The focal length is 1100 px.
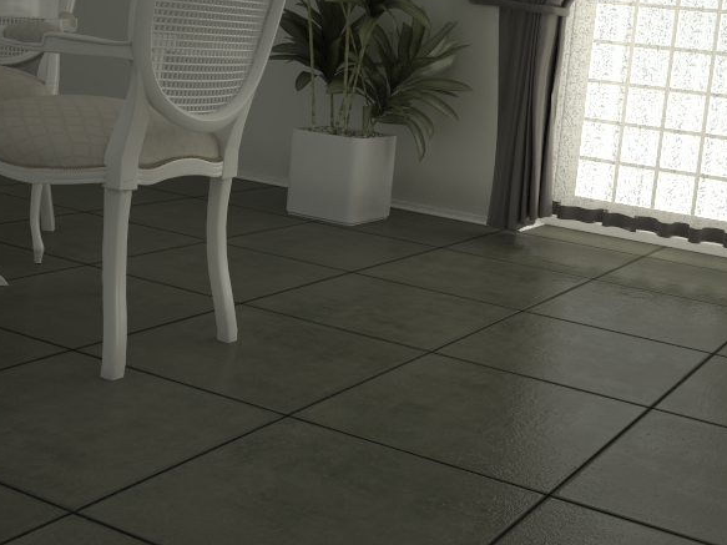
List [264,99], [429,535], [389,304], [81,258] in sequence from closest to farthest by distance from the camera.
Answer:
[429,535]
[389,304]
[81,258]
[264,99]

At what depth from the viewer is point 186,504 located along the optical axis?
1897 mm

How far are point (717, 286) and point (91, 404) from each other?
2.43 metres

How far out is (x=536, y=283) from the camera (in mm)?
3702

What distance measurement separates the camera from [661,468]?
7.22 feet

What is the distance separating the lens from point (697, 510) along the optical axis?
2.02m

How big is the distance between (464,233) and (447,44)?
2.70ft

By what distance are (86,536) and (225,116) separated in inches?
42.6

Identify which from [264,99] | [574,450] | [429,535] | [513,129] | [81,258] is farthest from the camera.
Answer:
[264,99]

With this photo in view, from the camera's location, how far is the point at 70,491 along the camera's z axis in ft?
6.27

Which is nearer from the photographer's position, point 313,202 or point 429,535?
point 429,535

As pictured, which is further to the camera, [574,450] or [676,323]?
[676,323]

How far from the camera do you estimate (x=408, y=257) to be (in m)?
3.94

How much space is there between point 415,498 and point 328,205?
256 centimetres

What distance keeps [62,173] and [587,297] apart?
6.00ft

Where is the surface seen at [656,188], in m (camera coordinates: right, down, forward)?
(1.16, -0.33, 4.29)

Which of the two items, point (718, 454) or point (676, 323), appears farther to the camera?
point (676, 323)

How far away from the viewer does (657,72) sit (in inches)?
164

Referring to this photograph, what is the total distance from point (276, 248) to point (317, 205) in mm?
624

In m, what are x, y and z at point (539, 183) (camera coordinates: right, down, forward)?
(0.68, -0.34, 4.24)

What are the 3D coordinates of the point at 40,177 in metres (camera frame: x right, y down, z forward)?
(-0.69, -0.21, 2.42)

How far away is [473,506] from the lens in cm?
197

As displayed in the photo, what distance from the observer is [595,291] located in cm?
367
